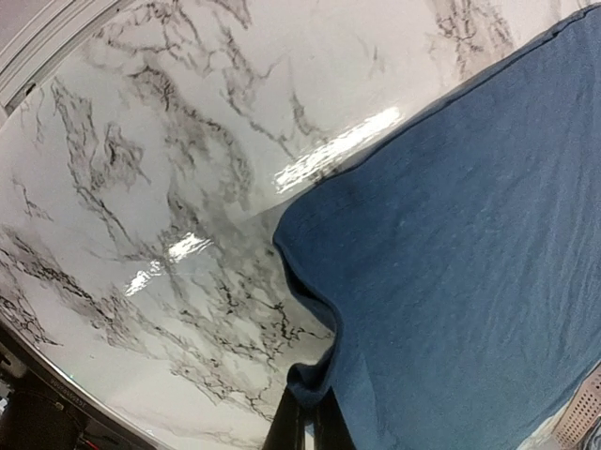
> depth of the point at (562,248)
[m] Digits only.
0.236
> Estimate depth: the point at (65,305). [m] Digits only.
0.152
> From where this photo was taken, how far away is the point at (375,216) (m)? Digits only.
0.174
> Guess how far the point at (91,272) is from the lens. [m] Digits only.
0.150
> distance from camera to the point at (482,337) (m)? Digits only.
0.245
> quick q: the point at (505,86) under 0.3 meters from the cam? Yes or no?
yes
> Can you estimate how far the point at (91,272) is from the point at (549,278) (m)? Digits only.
0.375
